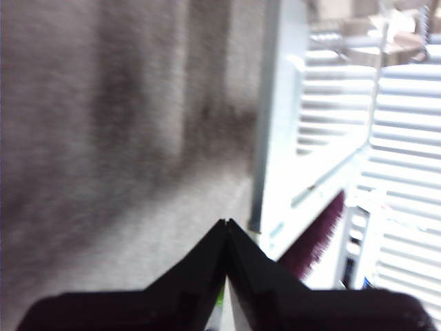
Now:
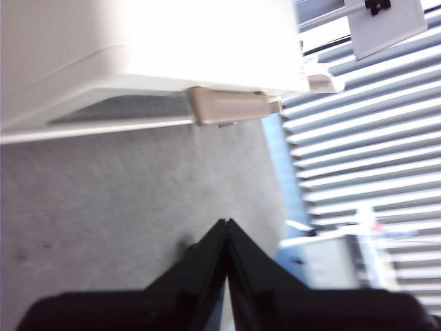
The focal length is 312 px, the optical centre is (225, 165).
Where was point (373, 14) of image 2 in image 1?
out of view
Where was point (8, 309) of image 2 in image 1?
[168, 192]
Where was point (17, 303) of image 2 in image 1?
[180, 184]
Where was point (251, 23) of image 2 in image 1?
out of view
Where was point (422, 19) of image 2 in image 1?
out of view
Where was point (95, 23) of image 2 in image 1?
out of view
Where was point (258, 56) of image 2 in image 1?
out of view
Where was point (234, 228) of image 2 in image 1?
on the gripper
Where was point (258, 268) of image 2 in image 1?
on the gripper
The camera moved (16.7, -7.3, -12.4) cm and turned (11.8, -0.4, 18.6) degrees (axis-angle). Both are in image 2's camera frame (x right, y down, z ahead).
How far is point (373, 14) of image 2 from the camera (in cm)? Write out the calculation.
In image 1: out of view, so can't triangulate
Estimated depth: about 99.0 cm
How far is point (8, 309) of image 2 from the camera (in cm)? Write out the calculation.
In image 1: (168, 192)
Lens distortion: small
Corrected for the turn = (168, 192) rotated by (-11.8, 0.4, -18.6) degrees = (190, 275)
Parallax in x = 190 - 8 = 182 px
Pixels from centre = 190 - 225 = -35 px
Depth = (focal length * move right - pixels from centre * move ahead) / parallax = (312 * 16.7 - (-35) * (-12.4)) / 182 = (5210.4 - 434) / 182 = 4776.4 / 182 = 26.2 cm
